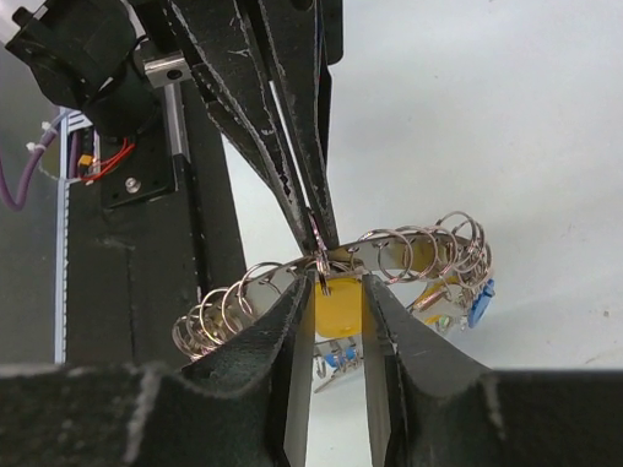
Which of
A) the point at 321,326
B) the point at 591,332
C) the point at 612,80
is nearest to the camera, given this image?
the point at 321,326

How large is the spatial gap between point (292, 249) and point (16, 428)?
38.2cm

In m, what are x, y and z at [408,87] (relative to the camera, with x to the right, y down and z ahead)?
(0.095, -0.141, 0.458)

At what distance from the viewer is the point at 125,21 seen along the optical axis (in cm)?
41.2

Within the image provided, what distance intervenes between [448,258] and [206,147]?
349 millimetres

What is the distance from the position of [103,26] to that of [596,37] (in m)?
0.443

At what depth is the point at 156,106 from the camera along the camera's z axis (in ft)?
1.632

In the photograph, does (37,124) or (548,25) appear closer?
(548,25)

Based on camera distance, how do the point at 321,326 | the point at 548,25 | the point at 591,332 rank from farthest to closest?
the point at 548,25 > the point at 591,332 > the point at 321,326

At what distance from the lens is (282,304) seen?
0.377 feet

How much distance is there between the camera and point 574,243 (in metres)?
0.356

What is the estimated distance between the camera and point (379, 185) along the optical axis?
0.419 m

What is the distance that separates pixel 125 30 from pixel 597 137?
412 millimetres

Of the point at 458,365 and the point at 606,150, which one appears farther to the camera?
the point at 606,150

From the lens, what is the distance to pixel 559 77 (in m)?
0.425

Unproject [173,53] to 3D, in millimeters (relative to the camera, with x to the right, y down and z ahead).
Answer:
(-52, -68, 182)

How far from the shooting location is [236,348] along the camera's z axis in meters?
0.089

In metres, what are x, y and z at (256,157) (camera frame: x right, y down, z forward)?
(-0.019, -0.027, 0.170)

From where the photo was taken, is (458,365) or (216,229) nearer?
(458,365)

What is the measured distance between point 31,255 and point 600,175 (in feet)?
1.687

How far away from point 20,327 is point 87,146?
19.3 centimetres

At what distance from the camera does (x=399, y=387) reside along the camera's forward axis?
65 mm

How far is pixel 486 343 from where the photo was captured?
0.340 metres
